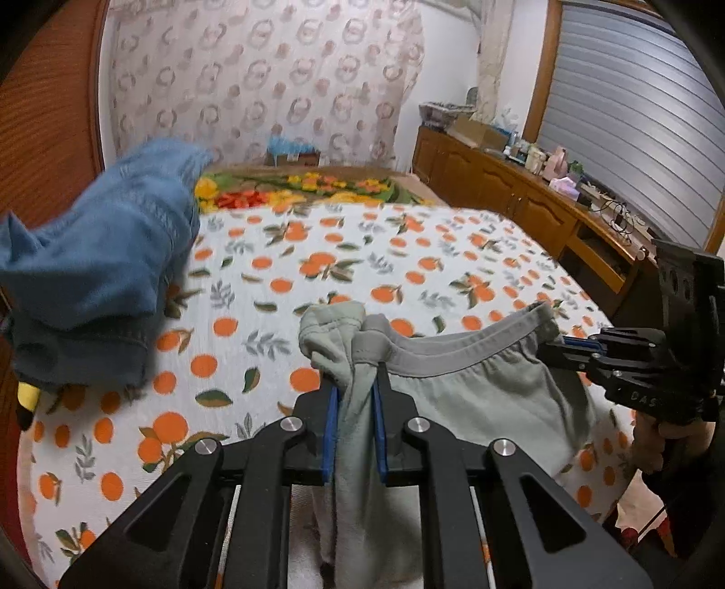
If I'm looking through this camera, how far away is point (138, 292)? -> 129 millimeters
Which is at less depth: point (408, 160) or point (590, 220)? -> Point (590, 220)
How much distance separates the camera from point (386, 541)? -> 96 millimeters
